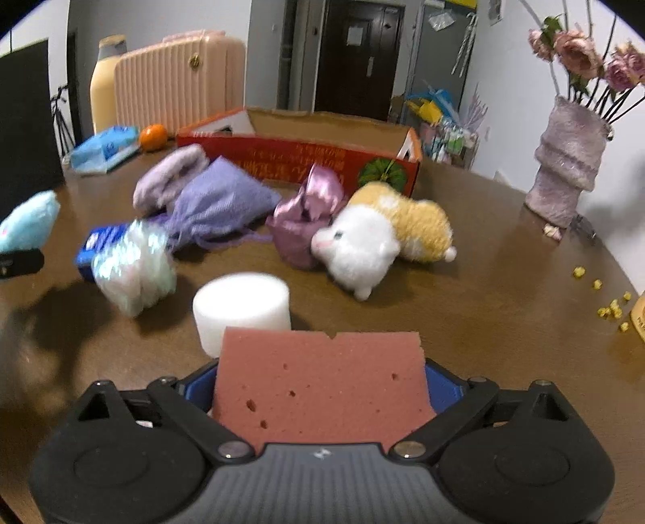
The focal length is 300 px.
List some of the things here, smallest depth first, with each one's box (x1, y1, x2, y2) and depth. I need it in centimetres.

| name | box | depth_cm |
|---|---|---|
| white cylinder | [193, 272, 291, 358] | 17.3 |
| blue plastic packet | [75, 224, 129, 282] | 22.5 |
| white and yellow plush toy | [311, 182, 456, 300] | 23.2 |
| purple foil wrapped object | [266, 164, 347, 269] | 23.3 |
| purple drawstring pouch | [155, 156, 281, 251] | 26.9 |
| red cardboard box | [176, 108, 422, 196] | 33.1 |
| blue plastic packet | [70, 126, 139, 175] | 39.0 |
| orange fruit | [139, 124, 169, 152] | 47.3 |

